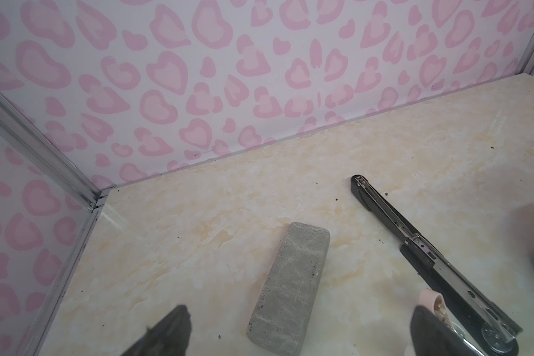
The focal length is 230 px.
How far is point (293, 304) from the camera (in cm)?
28.3
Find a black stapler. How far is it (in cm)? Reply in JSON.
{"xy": [435, 266], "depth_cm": 29.9}
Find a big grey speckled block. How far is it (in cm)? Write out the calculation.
Location: (291, 288)
Edge pixels: (265, 282), (315, 296)
Size in pixels = sqrt((315 - 265)^2 + (296 - 282)^2) = 52 px
Actual size ≈ 6.9 cm
Distance = focal length * actual size / size in pixels = 230 * 6.9 / 52 = 30.5 cm
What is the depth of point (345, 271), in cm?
33.7
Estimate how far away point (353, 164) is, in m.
0.483
